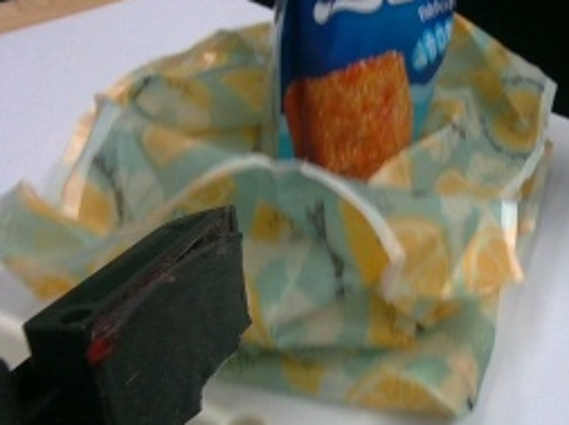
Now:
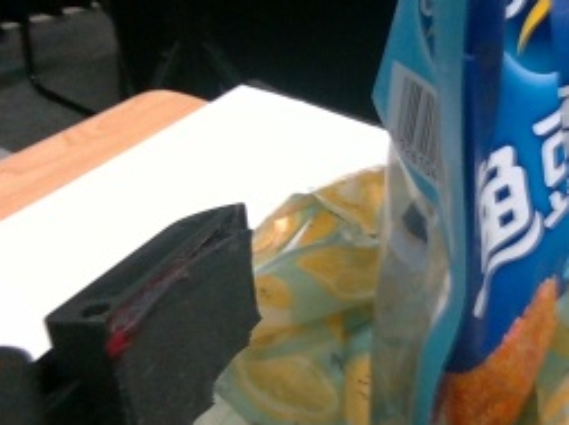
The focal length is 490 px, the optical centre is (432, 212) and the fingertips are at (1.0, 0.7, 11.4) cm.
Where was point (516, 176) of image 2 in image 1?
out of view
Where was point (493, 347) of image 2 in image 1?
[339, 69]
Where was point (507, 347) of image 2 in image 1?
[354, 79]
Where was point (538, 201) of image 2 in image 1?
out of view
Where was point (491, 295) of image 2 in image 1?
[333, 22]
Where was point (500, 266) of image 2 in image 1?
[343, 10]
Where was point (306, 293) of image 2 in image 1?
[224, 100]
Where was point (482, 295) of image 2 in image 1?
[321, 9]
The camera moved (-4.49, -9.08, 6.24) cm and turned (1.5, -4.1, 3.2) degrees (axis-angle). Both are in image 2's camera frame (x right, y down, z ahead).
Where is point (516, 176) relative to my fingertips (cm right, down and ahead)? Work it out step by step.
In image 1: out of view, so can't triangulate
Estimated depth ≈ 13.9 cm
Right of the camera = (x - centre x) × depth / focal length = (516 - 432) × 13.9 / 490 = 2.4 cm
Down from the camera = (y - centre y) × depth / focal length = (176 - 212) × 13.9 / 490 = -1.0 cm
From the fingertips = (right, down, depth) - fingertips = (2.4, -1.0, 13.9) - (1.0, 0.7, 11.4) = (1.4, -1.7, 2.5) cm
Between the fingers? no
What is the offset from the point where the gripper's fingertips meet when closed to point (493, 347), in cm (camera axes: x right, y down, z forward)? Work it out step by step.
In image 1: (339, 69)
Lens distortion: small
With the camera's turn undone = (339, 69) rotated by (-1.5, 4.1, -3.2) degrees = (368, 89)
Disparity in y = 89 - 347 = -258 px
Pixels from centre = 89 - 212 = -123 px
Depth = (focal length × move down - pixels from centre × move ahead) / disparity = (490 × (-9.08) - (-123) × 6.24) / (-258) = (-4449.2 - (-767.52)) / (-258) = -3681.68 / (-258) = 14.3 cm
Right of the camera = (x - centre x) × depth / focal length = (493 - 432) × 14.3 / 490 = 1.8 cm
Down from the camera = (y - centre y) × depth / focal length = (347 - 212) × 14.3 / 490 = 3.9 cm
From the fingertips = (right, down, depth) - fingertips = (1.8, 3.9, 14.3) - (1.0, 0.7, 11.4) = (0.8, 3.2, 2.9) cm
Between the fingers? no
